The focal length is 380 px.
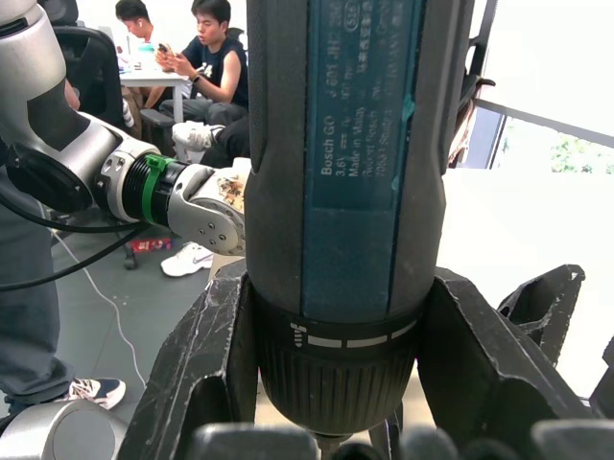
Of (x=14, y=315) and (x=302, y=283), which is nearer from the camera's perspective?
(x=302, y=283)

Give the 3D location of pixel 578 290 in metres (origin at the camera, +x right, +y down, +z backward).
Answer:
(0.082, 0.019, -0.112)

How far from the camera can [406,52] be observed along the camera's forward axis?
0.183ft

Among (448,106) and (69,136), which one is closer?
(448,106)

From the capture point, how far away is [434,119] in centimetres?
6.0

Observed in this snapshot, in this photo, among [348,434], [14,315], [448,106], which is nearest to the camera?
[448,106]

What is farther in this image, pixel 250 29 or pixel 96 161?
pixel 96 161

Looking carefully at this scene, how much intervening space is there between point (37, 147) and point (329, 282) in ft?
0.910

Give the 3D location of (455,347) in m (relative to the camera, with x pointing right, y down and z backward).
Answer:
(0.026, 0.021, -0.067)

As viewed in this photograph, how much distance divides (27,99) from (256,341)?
0.254 metres

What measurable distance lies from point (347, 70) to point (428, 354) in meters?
0.059

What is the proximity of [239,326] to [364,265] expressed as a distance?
2.4 centimetres

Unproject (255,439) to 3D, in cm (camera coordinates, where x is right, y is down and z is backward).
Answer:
(-0.6, 2.6, -4.6)

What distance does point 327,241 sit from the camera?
6.3cm

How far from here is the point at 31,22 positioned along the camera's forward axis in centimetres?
22.5

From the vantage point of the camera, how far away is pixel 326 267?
64 millimetres

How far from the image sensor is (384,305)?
0.067 metres

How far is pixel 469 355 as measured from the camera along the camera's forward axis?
0.204 feet

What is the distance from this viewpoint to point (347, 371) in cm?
7.4

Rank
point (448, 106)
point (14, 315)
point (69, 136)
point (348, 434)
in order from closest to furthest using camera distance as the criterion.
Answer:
point (448, 106)
point (348, 434)
point (69, 136)
point (14, 315)

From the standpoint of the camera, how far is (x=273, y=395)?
3.41 inches

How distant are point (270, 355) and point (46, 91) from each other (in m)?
0.260
